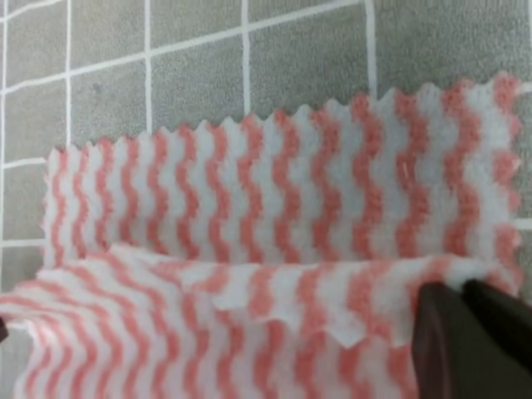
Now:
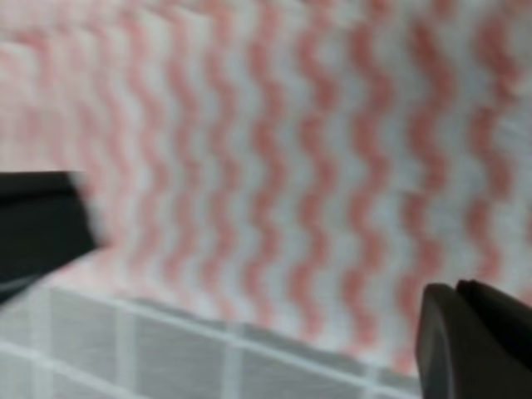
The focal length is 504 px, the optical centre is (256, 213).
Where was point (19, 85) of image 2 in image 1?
[55, 238]
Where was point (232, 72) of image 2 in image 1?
[235, 204]
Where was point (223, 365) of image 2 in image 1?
out of view
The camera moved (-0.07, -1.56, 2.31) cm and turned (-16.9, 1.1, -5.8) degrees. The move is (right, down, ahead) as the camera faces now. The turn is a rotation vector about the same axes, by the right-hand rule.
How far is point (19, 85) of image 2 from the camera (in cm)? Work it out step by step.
In image 1: (55, 238)
Lens distortion: small
Without the rotation = (55, 238) rotated by (16.9, -1.1, 5.8) degrees = (42, 64)
Parallax in x = 42 − 19 = 23 px
Pixels from centre = 42 − 256 = -214 px
Depth = (focal length × move right − pixels from centre × move ahead) ÷ parallax = (504 × (-0.07) − (-214) × 2.31) ÷ 23 = (-35.28 − (-494.34)) ÷ 23 = 459.06 ÷ 23 = 20.0 cm
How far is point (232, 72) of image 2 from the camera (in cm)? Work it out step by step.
In image 1: (235, 204)
Lens distortion: small
Without the rotation = (235, 204) rotated by (16.9, -1.1, 5.8) degrees = (233, 47)
Parallax in y = 47 − 72 = -25 px
Pixels from centre = 47 − 213 = -166 px
Depth = (focal length × move down − pixels from centre × move ahead) ÷ parallax = (504 × (-1.56) − (-166) × 2.31) ÷ (-25) = (-786.24 − (-383.46)) ÷ (-25) = -402.78 ÷ (-25) = 16.1 cm
